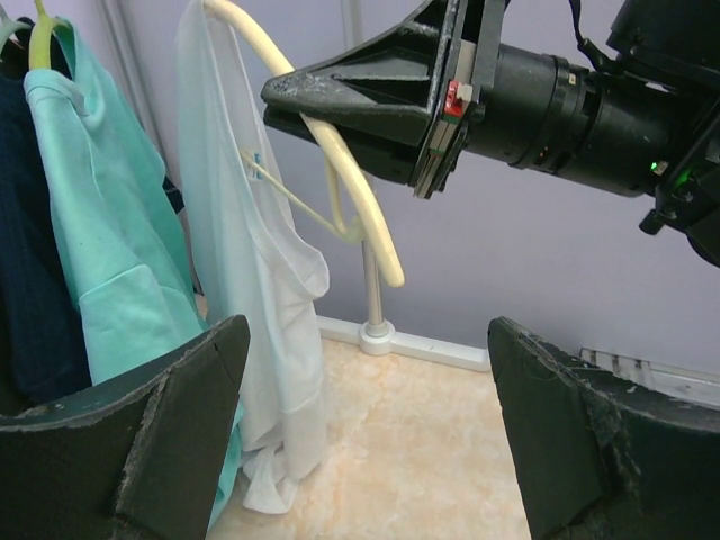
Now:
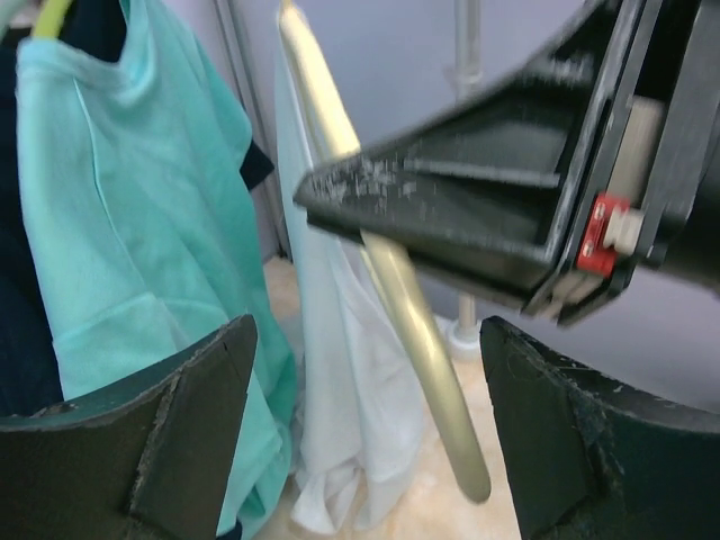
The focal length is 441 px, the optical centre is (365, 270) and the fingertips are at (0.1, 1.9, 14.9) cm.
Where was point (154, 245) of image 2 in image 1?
[134, 236]
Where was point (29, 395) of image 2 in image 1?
[51, 347]
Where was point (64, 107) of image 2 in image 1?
[68, 120]
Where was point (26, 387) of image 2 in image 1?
[49, 340]
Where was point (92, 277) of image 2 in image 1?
[109, 245]
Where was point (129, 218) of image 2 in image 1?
[117, 213]
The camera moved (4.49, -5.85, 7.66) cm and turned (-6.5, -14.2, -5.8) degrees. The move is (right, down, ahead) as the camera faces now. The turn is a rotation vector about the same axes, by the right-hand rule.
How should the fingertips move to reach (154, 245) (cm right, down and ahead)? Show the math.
Same point in image 1: (134, 236)
Lens distortion: small
With the camera's turn undone = (134, 236) rotated by (6.5, 14.2, 5.8) degrees = (263, 174)
Shift in x = 263 - 154 = 109 px
Pixels from centre = 263 - 365 = -102 px
Depth = (focal length * move right - pixels from centre * move ahead) / shift = (441 * 4.49 - (-102) * 7.66) / 109 = (1980.09 - (-781.32)) / 109 = 2761.41 / 109 = 25.3 cm
Right of the camera = (x - centre x) * depth / focal length = (154 - 365) * 25.3 / 441 = -12.1 cm
Down from the camera = (y - centre y) * depth / focal length = (245 - 270) * 25.3 / 441 = -1.4 cm
From the fingertips = (right, down, depth) - fingertips = (-12.1, -1.4, 25.3) - (0.1, 1.9, 14.9) = (-12.2, -3.3, 10.4) cm
Would the fingertips close on that exact spot? no
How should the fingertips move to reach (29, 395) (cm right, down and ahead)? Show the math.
Same point in image 1: (51, 347)
Lens distortion: small
With the camera's turn undone = (51, 347) rotated by (6.5, 14.2, 5.8) degrees = (193, 267)
Shift in x = 193 - 29 = 164 px
Pixels from centre = 193 - 365 = -172 px
Depth = (focal length * move right - pixels from centre * move ahead) / shift = (441 * 4.49 - (-172) * 7.66) / 164 = (1980.09 - (-1317.52)) / 164 = 3297.61 / 164 = 20.1 cm
Right of the camera ~ -15.5 cm
Down from the camera ~ 5.8 cm
From the fingertips = (right, down, depth) - fingertips = (-15.5, 5.8, 20.1) - (0.1, 1.9, 14.9) = (-15.6, 3.9, 5.2) cm
Would the fingertips close on that exact spot? no
